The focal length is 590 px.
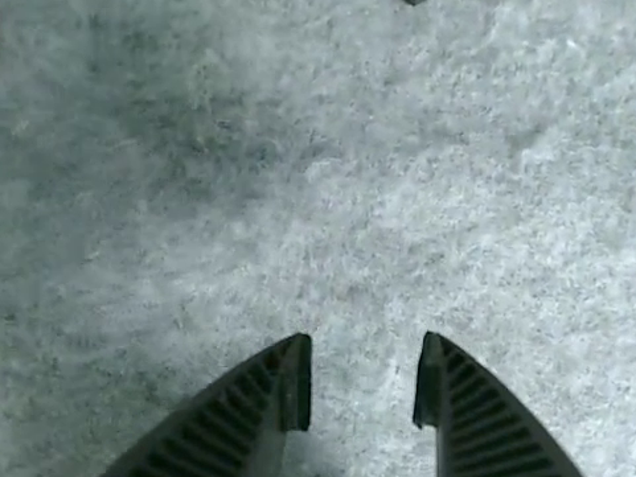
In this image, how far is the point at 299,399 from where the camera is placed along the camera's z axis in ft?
0.38

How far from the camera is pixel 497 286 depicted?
210mm

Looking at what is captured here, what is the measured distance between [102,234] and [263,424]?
14.0 centimetres

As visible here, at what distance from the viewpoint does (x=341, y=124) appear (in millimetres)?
215

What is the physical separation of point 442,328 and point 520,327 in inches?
1.10

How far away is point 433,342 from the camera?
0.408ft

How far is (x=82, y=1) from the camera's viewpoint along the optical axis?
0.22 meters

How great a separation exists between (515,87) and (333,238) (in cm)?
8.5

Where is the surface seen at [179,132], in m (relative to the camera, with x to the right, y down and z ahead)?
(-0.050, -0.038, 0.218)

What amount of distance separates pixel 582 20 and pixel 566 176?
2.24 inches

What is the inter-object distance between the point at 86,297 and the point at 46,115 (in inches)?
2.65

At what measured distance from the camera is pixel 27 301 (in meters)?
0.22

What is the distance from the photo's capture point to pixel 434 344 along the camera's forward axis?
0.406ft

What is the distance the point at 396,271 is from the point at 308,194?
0.04m

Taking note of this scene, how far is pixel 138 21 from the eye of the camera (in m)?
0.22

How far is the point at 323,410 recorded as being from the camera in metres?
0.21

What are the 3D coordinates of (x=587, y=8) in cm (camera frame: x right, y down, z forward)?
(9.7, -8.3, 21.1)

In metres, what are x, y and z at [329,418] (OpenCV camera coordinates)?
(0.004, 0.064, 0.213)
